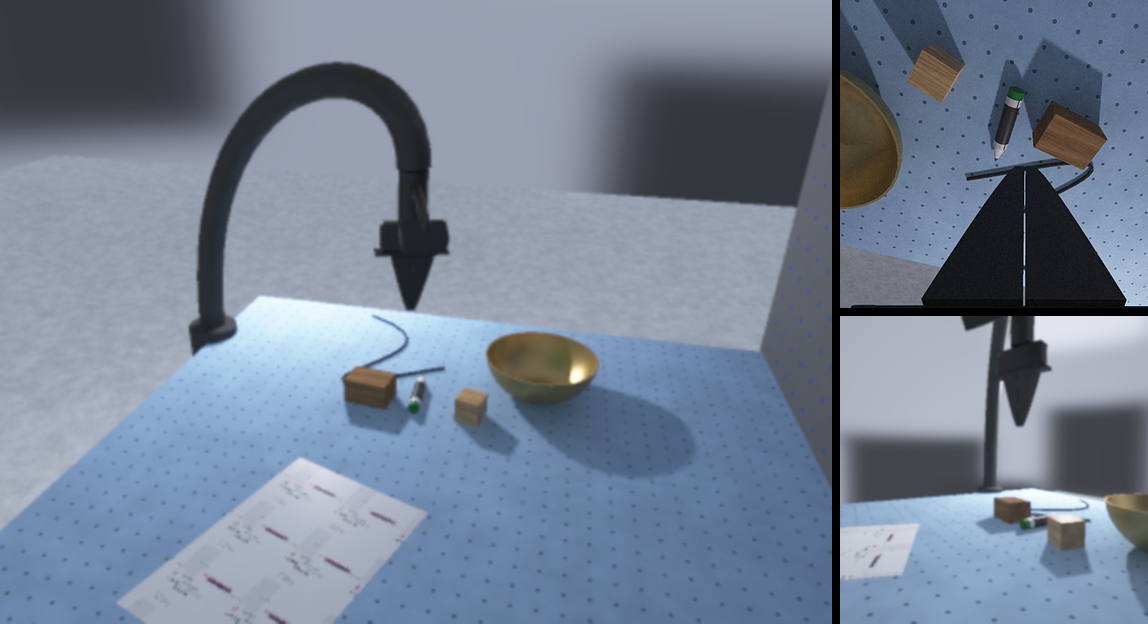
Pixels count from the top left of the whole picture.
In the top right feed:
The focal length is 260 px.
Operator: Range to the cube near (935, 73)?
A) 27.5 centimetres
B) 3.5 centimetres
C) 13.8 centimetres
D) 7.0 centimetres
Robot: A
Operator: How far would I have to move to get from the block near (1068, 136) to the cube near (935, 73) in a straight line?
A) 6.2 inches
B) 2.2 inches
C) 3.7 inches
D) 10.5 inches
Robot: A
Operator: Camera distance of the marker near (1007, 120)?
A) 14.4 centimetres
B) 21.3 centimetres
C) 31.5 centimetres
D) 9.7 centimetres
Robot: C
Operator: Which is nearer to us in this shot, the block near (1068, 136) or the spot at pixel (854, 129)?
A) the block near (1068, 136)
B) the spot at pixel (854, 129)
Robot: A
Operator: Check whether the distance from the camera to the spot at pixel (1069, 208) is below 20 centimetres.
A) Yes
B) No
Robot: B
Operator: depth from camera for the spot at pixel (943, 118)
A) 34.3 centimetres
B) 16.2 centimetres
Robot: A
